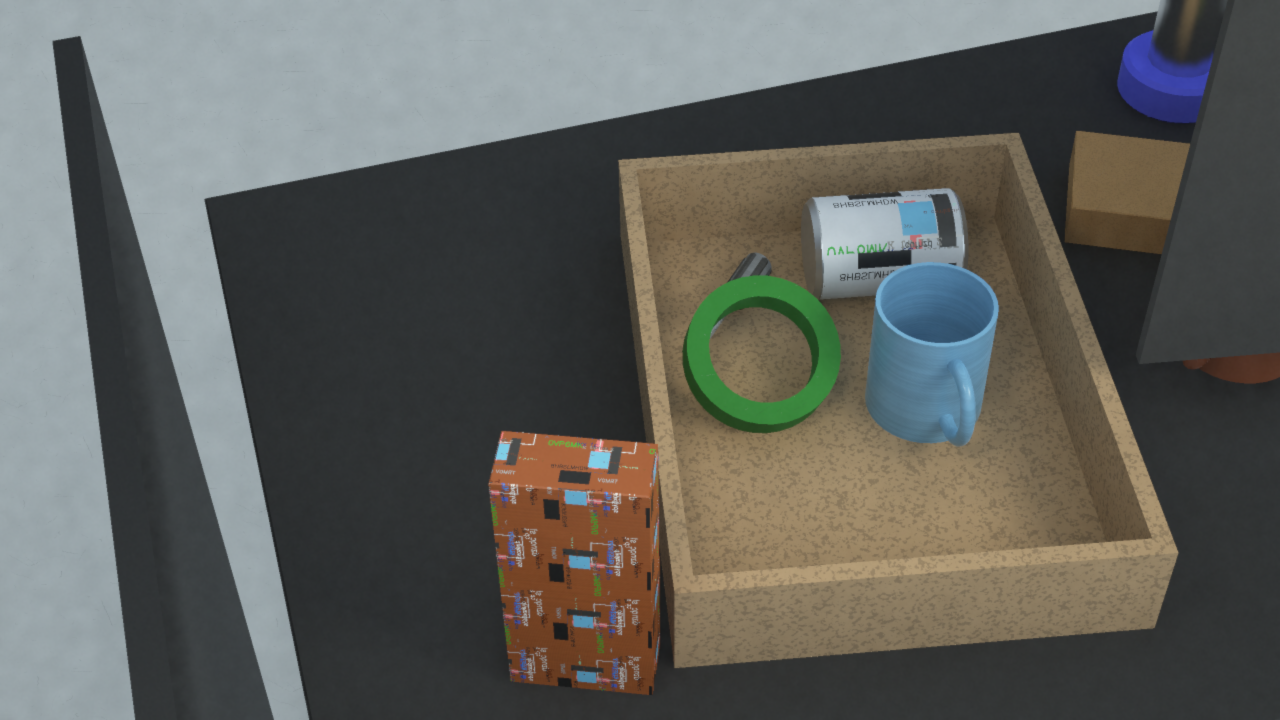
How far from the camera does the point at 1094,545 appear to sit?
1.075m

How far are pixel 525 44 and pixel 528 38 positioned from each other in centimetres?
1.8

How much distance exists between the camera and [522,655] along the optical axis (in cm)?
108.0

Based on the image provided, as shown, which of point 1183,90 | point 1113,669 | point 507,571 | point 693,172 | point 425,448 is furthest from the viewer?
point 1183,90

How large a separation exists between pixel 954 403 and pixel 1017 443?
60 mm

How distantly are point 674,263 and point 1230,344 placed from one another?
0.415 meters

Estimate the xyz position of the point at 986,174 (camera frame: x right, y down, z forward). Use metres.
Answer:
(0.261, -0.140, 1.360)

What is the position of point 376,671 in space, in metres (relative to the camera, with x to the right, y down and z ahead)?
(-0.162, 0.191, 1.109)

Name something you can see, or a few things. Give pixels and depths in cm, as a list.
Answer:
- can (878, 238): 128.0 cm

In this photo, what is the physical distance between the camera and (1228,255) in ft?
3.553

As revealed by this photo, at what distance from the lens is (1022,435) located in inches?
48.57

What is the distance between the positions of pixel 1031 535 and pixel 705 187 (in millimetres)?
361

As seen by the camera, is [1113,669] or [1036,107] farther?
[1036,107]

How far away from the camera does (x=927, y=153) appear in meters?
1.340

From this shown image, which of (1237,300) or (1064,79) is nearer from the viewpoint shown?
(1237,300)

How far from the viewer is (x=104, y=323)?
1098 millimetres

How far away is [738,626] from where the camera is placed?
42.64 inches

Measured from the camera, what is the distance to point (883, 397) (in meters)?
1.221
